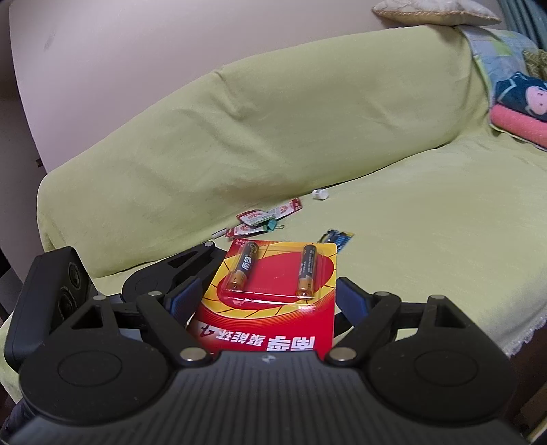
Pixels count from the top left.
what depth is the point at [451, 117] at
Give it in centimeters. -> 65cm.
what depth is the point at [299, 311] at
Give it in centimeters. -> 12cm.
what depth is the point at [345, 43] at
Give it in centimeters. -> 60cm.
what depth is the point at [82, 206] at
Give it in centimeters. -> 70cm.
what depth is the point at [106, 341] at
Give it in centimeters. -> 6cm.
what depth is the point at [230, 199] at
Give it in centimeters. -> 73cm.
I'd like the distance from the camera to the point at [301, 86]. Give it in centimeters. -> 62cm.
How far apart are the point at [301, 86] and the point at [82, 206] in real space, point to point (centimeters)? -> 80cm.
